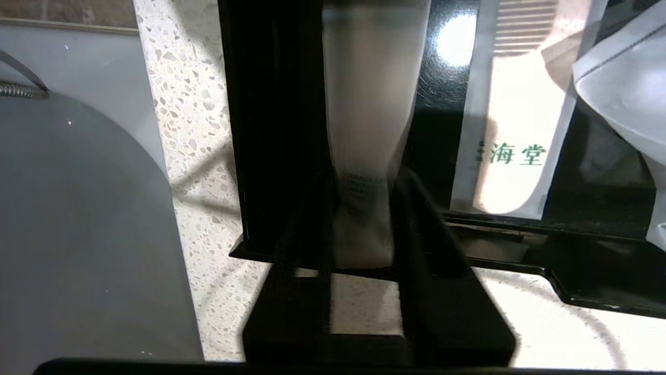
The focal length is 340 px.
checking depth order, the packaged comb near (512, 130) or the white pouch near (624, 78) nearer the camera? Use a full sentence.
Depth-wise, of the packaged comb near (512, 130) and the white pouch near (624, 78), the nearer is the white pouch.
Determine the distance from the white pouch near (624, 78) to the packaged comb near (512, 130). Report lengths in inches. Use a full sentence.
The actual distance between the white pouch near (624, 78) and the packaged comb near (512, 130) is close to 1.4in.
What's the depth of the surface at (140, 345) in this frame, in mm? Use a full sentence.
The surface at (140, 345) has a depth from the camera of 1262mm.
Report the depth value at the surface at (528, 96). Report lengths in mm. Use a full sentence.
The distance from the camera to the surface at (528, 96) is 125mm.
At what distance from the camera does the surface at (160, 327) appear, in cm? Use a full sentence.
The depth of the surface at (160, 327) is 120.5cm.
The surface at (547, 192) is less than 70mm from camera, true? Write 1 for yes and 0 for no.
0
